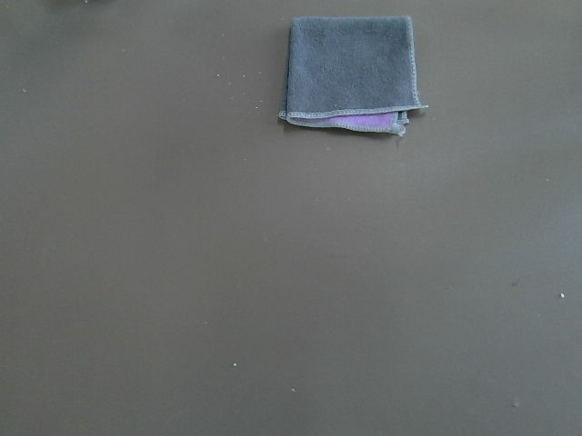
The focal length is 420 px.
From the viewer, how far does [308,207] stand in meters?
0.384

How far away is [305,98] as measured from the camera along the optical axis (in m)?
0.406

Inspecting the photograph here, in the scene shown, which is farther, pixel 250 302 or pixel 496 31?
pixel 496 31

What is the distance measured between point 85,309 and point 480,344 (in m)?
0.336

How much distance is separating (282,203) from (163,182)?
0.117m

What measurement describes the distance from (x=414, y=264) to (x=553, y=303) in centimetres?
11.5

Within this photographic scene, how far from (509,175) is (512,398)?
0.188m

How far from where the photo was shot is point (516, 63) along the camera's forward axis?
16.31 inches

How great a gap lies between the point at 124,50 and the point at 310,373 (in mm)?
380

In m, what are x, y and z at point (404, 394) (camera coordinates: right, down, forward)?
(0.088, 0.141, 0.332)

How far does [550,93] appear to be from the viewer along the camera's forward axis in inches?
15.82

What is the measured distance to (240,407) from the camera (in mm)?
337

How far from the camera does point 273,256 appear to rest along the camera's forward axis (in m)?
0.372

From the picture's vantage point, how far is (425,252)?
36.5 centimetres

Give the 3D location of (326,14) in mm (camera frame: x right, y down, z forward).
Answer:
(37, -215, 447)

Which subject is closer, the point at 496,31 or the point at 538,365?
the point at 538,365

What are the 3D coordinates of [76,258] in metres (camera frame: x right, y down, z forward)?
(-0.197, 0.038, 0.384)

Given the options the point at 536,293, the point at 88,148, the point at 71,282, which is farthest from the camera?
the point at 88,148

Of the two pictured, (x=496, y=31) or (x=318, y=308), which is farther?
(x=496, y=31)

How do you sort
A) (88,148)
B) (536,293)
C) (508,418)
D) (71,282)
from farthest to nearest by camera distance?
(88,148) > (71,282) > (536,293) > (508,418)

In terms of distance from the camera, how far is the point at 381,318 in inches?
13.79

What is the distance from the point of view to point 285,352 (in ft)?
1.140

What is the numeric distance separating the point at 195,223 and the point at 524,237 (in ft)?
0.954
